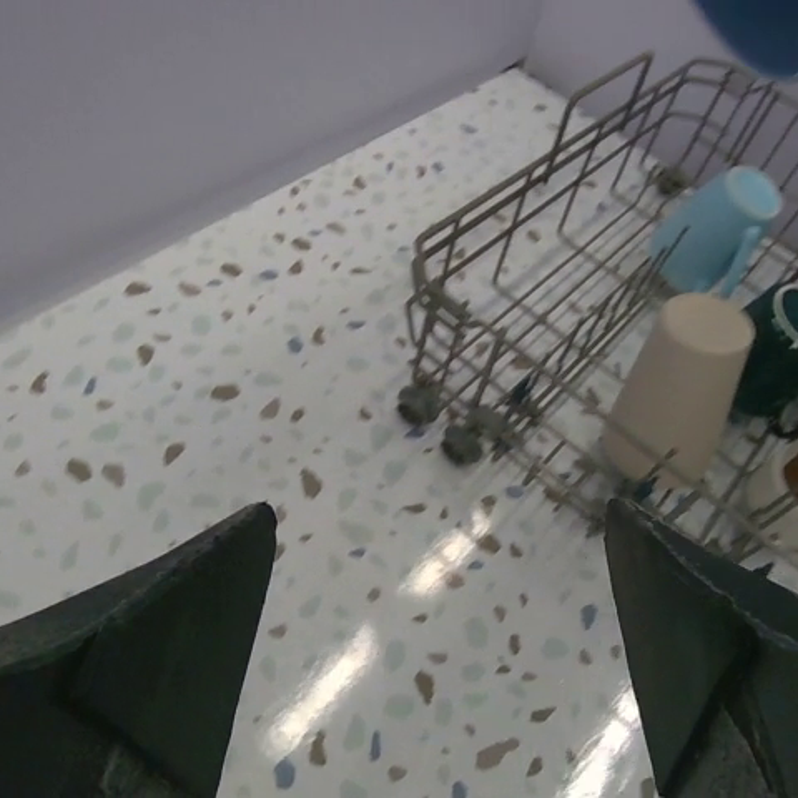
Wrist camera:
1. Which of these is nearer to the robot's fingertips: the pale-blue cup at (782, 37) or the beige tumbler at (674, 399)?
the pale-blue cup
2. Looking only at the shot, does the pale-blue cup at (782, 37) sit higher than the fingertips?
yes
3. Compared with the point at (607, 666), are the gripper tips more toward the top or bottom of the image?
top
